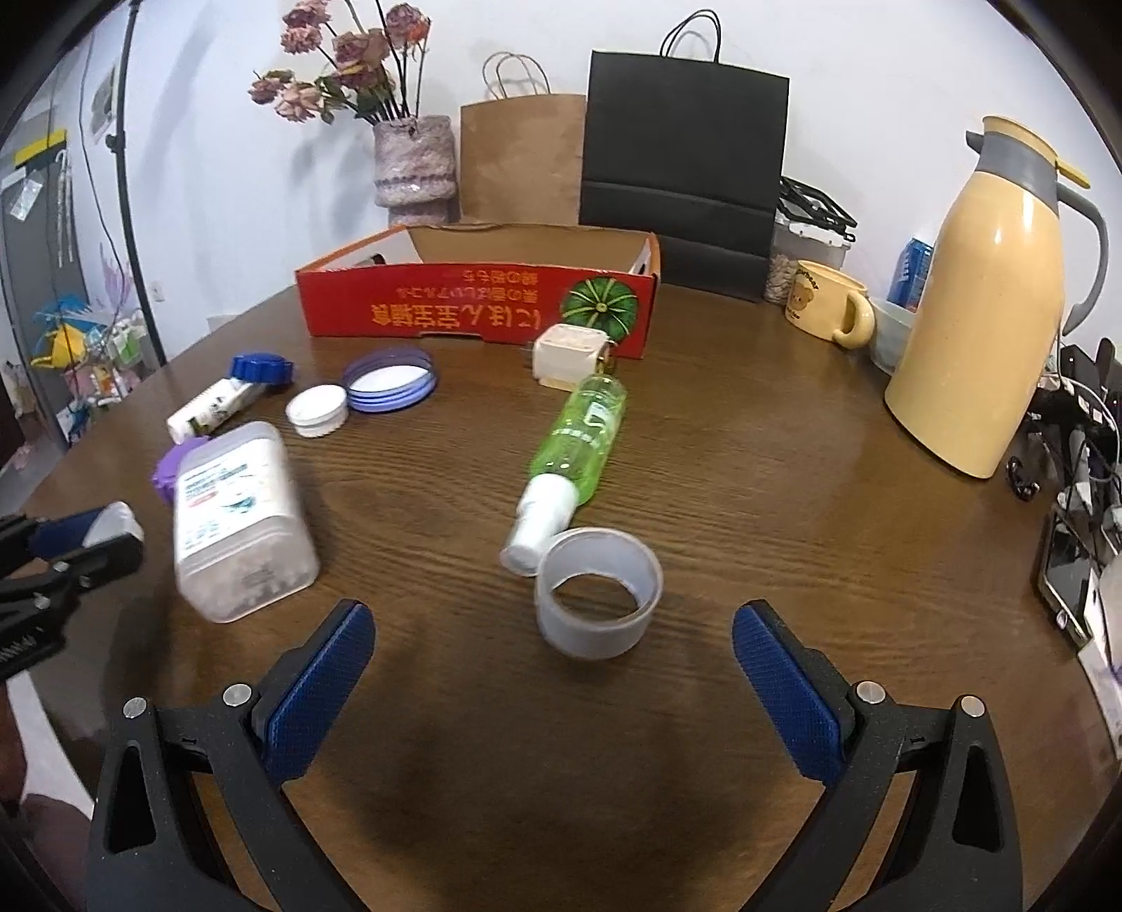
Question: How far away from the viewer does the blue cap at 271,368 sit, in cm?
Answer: 26.5

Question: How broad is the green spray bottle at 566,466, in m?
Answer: 0.031

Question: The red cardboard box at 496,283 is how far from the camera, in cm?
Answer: 30.4

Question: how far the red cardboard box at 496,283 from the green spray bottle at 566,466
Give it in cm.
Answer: 19.0

